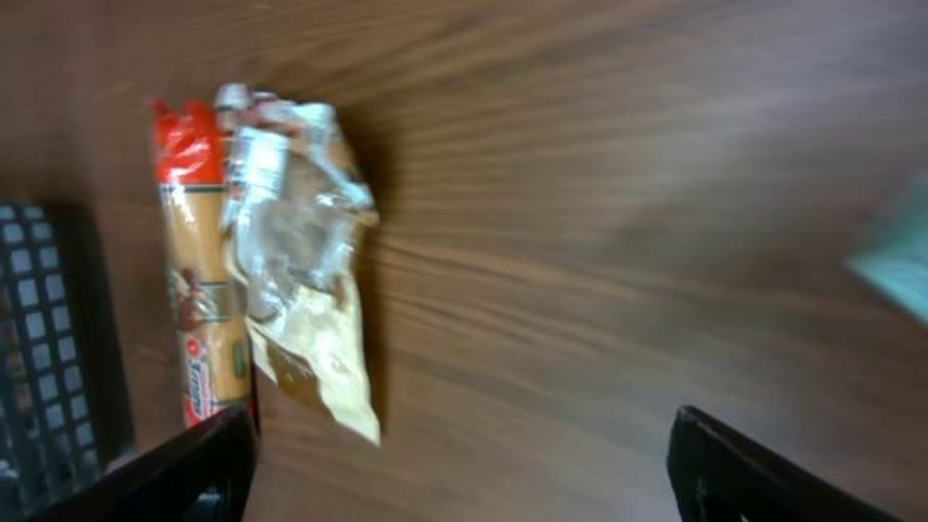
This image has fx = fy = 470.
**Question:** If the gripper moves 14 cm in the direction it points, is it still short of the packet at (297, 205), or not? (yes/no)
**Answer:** Yes.

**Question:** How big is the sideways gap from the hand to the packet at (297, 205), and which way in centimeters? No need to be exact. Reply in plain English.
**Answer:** Best guess: 10 cm left.

